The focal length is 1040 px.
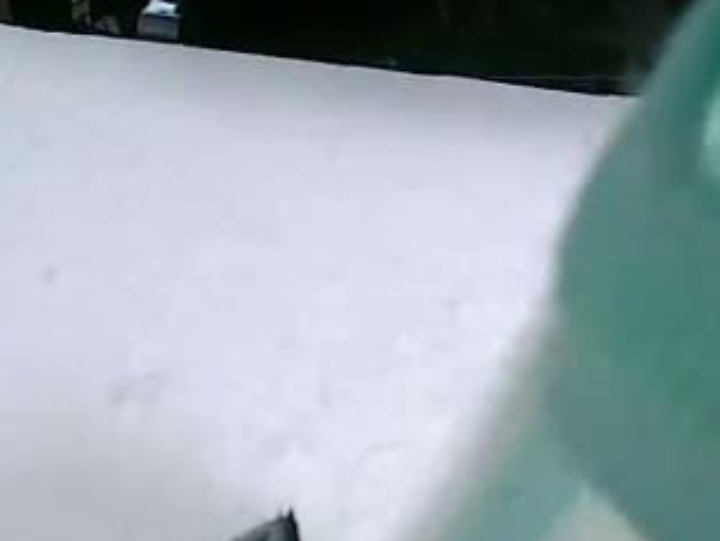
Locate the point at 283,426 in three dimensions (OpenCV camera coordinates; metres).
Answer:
(-0.023, 0.048, 0.315)

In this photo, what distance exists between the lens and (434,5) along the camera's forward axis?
626mm

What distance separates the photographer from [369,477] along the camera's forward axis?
0.305m

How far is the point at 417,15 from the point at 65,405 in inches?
15.52

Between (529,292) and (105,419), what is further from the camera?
(529,292)

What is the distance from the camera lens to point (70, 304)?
0.344 meters

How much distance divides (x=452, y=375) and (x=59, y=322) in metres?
0.129

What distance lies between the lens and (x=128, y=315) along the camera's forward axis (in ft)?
1.125

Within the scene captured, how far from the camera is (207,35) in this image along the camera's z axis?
0.687 m

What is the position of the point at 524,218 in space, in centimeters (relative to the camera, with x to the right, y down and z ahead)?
(6.5, -2.1, 41.5)

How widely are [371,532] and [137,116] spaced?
21.7 centimetres

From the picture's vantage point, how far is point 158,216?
0.384 meters

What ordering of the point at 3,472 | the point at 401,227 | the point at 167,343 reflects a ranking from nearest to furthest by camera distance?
the point at 3,472 < the point at 167,343 < the point at 401,227

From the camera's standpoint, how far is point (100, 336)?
33.4 centimetres

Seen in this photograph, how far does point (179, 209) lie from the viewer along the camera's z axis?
1.277 feet

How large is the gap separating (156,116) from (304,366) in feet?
0.488

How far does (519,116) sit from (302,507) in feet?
0.796

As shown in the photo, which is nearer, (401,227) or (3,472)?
(3,472)

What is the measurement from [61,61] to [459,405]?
23.9 cm

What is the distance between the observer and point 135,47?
0.468m

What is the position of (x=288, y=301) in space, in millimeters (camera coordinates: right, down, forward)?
(-25, 11, 359)

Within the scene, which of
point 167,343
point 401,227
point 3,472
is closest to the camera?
point 3,472

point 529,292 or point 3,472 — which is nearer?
point 3,472
